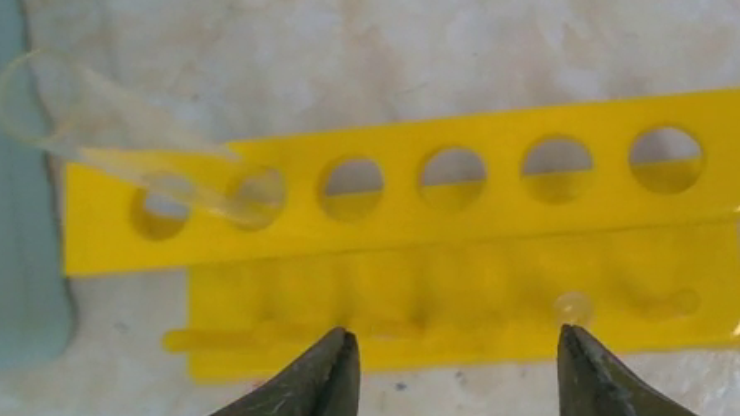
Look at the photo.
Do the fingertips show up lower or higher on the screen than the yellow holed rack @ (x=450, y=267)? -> lower
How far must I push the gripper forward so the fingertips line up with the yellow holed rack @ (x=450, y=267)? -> 10.1 cm
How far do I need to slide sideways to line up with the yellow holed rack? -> 0.7 cm left
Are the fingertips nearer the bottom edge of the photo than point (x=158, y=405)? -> no
